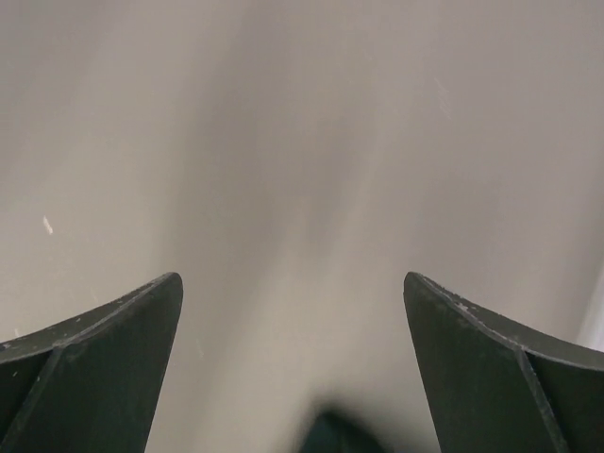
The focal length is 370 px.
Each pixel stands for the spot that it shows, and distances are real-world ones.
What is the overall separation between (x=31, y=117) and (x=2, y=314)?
184 mm

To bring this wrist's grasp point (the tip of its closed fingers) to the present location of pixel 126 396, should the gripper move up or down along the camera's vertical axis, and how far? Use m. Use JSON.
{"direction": "down", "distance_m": 0.026}

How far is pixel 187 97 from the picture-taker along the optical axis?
337 millimetres

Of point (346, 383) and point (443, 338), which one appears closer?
point (443, 338)

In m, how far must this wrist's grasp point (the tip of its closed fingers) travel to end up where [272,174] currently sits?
0.205

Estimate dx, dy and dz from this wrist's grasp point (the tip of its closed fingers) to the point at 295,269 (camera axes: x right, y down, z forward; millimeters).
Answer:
(-2, 16, 193)

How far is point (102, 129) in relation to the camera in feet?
1.105

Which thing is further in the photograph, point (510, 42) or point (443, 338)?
point (510, 42)

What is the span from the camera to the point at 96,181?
33.8 centimetres

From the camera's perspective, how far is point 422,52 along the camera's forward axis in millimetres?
340

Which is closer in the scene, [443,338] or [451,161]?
[443,338]

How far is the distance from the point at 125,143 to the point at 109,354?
0.961ft

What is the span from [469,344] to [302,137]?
0.900ft

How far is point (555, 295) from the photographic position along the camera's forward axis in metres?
0.347

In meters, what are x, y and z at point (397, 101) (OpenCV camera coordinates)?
(0.089, -0.119, 0.341)

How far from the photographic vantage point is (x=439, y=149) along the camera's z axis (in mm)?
342

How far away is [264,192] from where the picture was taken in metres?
0.340

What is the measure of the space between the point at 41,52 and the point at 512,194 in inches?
17.95

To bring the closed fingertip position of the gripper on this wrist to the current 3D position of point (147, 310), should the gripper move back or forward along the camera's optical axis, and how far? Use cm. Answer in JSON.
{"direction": "back", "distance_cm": 3.6}

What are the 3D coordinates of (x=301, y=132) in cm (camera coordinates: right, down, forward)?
(0.0, -8.9, 34.0)

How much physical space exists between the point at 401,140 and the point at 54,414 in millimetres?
327

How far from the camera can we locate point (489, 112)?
34.2cm

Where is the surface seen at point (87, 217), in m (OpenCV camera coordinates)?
(-0.198, -0.011, 0.338)

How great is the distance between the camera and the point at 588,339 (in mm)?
349

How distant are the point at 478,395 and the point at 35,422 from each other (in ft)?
0.309
